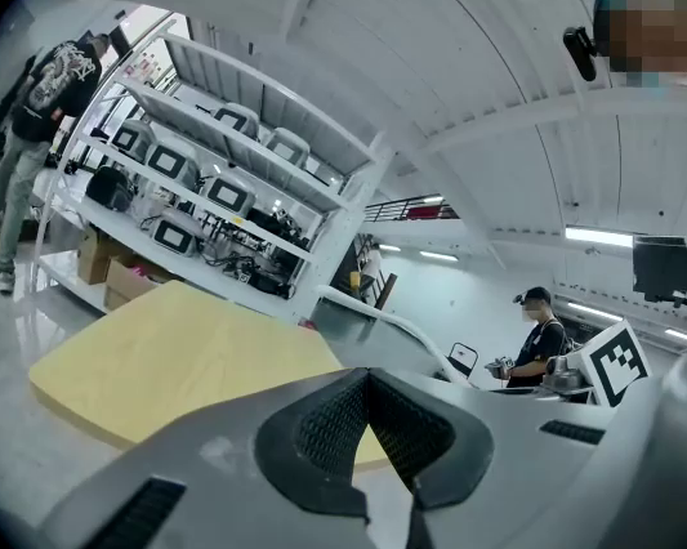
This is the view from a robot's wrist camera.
If I'm looking through this camera, how far away is the spot at pixel [436, 316] (feet)? 13.9
If I'm looking through this camera, how far away is the spot at pixel [379, 125] (feet)? 5.7
If I'm looking through this camera, how far away is the spot at pixel [237, 393] (feet)? 1.0
